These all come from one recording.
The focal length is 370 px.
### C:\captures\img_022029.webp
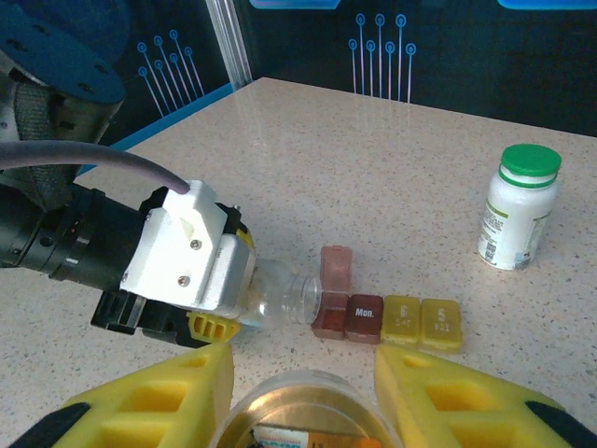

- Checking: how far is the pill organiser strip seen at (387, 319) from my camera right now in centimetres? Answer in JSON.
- {"estimate_cm": 28.8}
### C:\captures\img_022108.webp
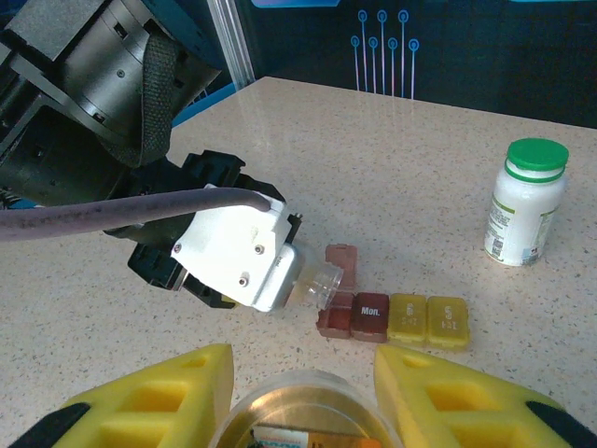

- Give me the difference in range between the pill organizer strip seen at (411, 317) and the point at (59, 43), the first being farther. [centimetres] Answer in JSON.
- {"estimate_cm": 13.3}
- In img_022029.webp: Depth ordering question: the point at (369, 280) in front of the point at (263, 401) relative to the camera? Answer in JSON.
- {"estimate": false}
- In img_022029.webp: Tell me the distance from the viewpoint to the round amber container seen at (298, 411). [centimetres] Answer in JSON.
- {"estimate_cm": 7.2}
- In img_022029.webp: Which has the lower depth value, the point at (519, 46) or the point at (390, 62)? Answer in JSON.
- {"estimate": "point at (519, 46)"}
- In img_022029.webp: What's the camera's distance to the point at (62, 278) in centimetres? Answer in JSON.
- {"estimate_cm": 21.3}
